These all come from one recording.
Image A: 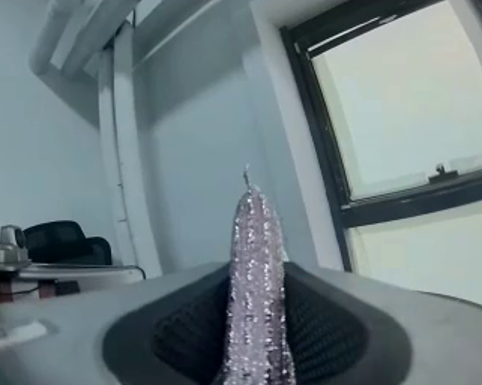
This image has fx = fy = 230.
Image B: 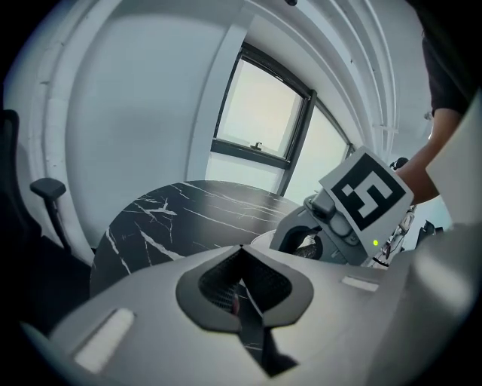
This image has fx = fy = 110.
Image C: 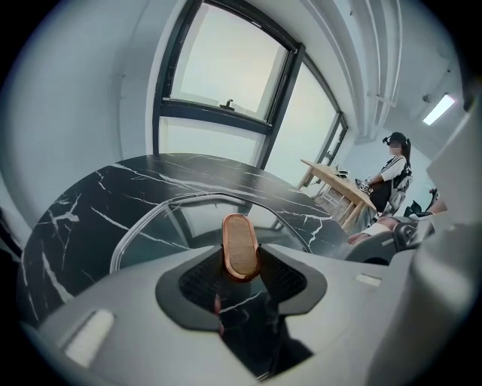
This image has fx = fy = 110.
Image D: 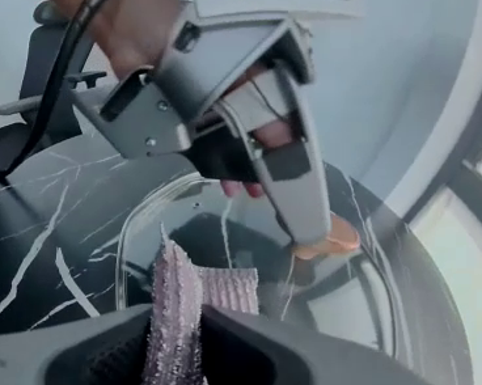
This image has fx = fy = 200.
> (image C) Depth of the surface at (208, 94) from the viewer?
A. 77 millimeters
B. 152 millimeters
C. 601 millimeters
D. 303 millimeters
C
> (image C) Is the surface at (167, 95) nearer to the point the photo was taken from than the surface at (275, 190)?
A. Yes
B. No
B
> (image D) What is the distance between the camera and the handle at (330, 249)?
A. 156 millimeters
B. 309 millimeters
A
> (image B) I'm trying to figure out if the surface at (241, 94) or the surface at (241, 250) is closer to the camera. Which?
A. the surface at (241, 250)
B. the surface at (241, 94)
A
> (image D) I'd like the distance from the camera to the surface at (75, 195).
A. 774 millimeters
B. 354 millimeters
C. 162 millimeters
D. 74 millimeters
C
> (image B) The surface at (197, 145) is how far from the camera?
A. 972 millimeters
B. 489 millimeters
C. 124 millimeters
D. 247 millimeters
B
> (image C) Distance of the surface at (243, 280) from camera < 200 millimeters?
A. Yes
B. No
A
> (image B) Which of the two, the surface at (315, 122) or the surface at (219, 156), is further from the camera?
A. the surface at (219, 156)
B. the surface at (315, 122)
B
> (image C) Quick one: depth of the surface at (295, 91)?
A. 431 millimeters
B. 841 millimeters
B
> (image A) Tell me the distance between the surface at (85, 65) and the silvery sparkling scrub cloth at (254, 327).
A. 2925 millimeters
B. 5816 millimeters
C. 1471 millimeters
C
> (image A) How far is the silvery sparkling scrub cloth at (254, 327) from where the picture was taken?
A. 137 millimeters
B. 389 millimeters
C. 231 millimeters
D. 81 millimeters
D
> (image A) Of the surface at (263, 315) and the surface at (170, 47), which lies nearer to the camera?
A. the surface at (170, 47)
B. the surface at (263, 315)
B
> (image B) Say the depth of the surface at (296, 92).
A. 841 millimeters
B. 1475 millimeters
A
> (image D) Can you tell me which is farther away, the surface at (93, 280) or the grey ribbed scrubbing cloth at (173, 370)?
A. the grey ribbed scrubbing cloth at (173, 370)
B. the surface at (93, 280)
B
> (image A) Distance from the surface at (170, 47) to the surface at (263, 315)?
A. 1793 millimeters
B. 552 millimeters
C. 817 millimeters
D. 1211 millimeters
D
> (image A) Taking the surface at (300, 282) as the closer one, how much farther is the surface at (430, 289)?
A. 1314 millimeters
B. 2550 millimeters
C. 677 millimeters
C
